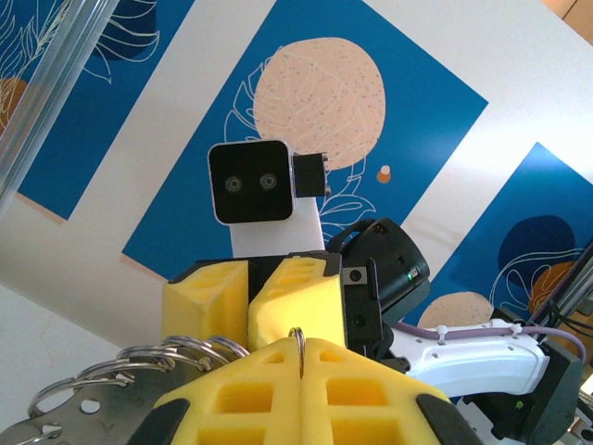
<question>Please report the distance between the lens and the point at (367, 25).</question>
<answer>63.2 cm</answer>
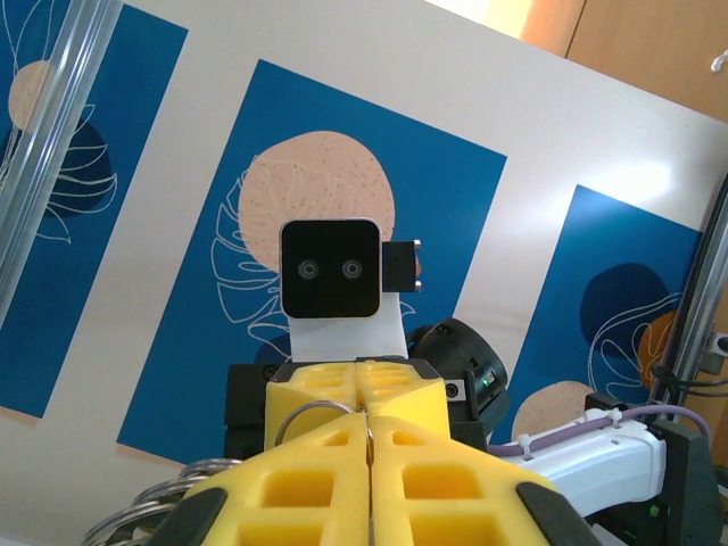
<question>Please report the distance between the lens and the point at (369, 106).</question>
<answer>69.5 cm</answer>
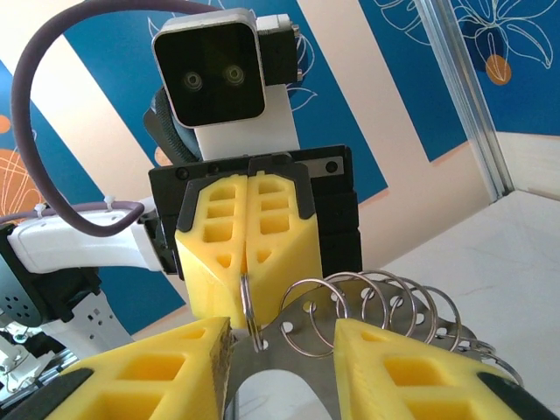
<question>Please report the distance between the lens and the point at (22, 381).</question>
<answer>114.0 cm</answer>
